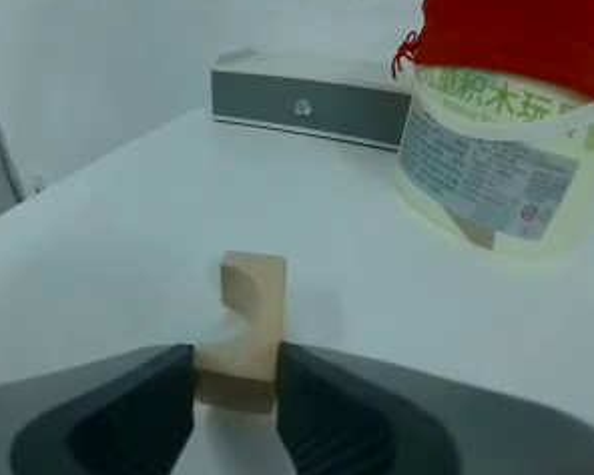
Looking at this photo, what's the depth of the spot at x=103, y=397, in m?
I'd estimate 0.060 m.

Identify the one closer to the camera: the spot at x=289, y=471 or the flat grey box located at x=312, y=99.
The spot at x=289, y=471 is nearer the lens.

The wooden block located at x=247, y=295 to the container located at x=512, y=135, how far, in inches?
About 7.0 in apart.

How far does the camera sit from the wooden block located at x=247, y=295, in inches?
Close to 5.3 in.

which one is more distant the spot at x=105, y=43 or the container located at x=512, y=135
The spot at x=105, y=43, I'd say.

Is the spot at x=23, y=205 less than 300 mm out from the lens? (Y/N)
Y

